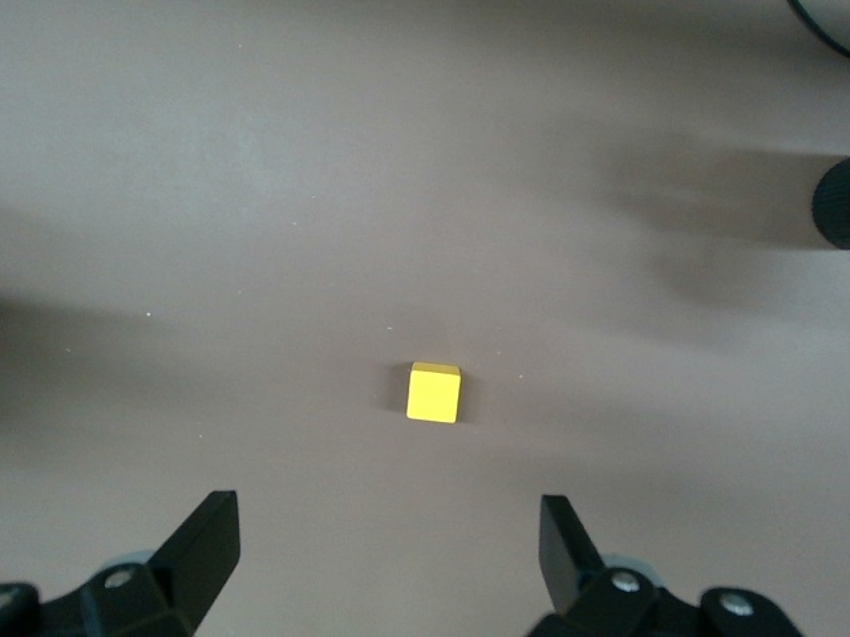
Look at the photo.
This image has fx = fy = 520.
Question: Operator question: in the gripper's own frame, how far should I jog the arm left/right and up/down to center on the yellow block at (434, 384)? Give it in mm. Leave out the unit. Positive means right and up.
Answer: [21, -44]

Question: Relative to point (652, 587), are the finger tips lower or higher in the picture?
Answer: higher

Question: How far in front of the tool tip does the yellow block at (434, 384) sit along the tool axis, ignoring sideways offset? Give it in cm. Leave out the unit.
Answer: 34.5

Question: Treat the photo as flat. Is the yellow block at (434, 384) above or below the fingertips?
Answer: above

